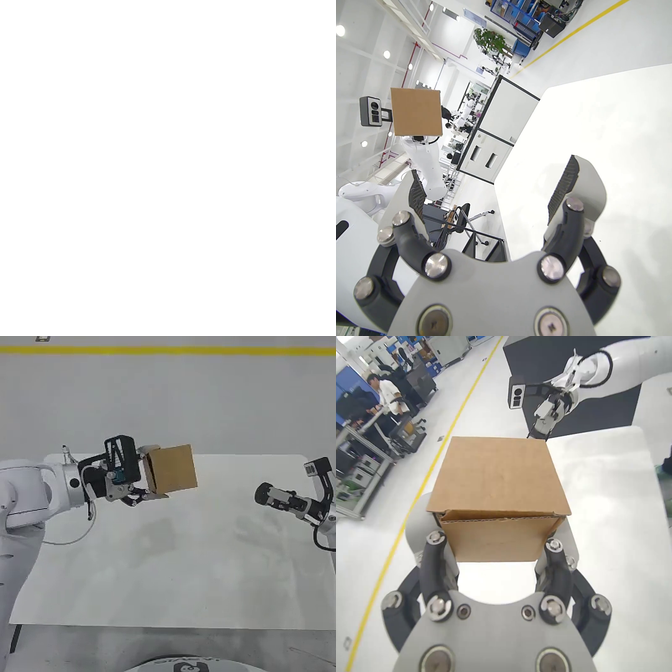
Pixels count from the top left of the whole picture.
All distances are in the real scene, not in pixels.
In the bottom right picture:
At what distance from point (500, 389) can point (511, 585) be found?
3.045 m

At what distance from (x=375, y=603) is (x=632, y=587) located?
7.030 ft

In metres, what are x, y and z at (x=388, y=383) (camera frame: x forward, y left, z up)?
(2.449, 2.056, 2.148)

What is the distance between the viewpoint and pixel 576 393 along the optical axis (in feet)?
1.172

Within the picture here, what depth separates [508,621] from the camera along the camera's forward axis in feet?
0.188

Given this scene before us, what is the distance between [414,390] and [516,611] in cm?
481.0

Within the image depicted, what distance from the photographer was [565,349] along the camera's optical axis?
0.771 meters

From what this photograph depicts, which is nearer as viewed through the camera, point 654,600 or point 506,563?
point 654,600

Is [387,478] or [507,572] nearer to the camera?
[507,572]

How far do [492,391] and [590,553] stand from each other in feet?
10.128

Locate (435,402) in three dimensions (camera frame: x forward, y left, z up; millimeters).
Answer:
(3535, 1653, 2463)

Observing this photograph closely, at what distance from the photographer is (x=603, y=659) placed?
0.999 ft

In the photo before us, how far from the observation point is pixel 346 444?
243.9 cm

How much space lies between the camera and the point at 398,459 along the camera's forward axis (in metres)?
2.813

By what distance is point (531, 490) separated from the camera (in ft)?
0.320

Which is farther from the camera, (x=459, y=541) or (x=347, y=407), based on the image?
(x=347, y=407)

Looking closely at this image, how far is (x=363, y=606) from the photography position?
146.7 cm
